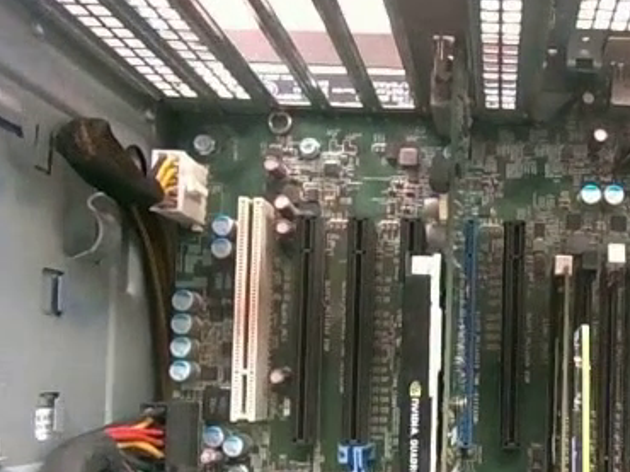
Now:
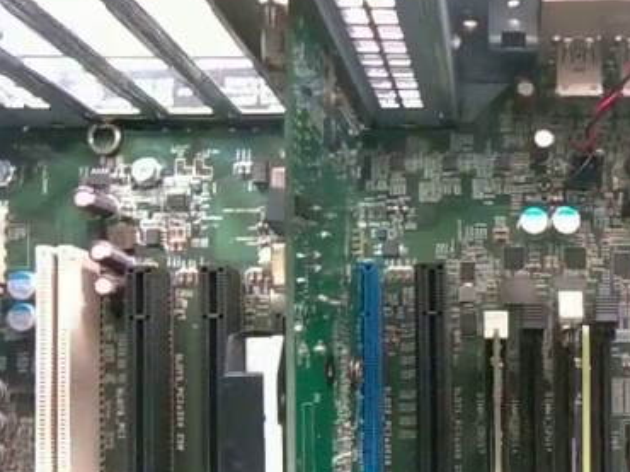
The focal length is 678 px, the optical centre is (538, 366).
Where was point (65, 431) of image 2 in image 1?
[254, 329]
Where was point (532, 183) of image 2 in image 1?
[588, 167]
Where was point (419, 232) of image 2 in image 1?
[505, 200]
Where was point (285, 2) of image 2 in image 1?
[451, 39]
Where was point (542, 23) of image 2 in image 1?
[605, 53]
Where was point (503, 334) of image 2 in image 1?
[569, 272]
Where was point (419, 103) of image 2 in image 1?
[513, 105]
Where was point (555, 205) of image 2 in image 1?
[606, 184]
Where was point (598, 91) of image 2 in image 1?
out of view
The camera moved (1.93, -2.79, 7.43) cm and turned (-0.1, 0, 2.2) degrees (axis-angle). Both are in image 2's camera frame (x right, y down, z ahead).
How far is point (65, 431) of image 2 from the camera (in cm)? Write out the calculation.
Match in image 1: (254, 329)
Lens distortion: too large to triangulate
Depth ≈ 17.9 cm
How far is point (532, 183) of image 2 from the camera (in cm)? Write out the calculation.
Match in image 1: (588, 167)
Lens distortion: small
Corrected for the turn = (588, 167) rotated by (0.1, 0, -2.2) degrees = (580, 164)
Shift in x = 580 - 532 = 48 px
Pixels from centre = 580 - 538 = 42 px
Depth = (focal length * move right - pixels from centre * move ahead) / shift = (678 * 1.93 - 42 * 7.43) / 48 = (1308.54 - 312.06) / 48 = 996.48 / 48 = 20.8 cm
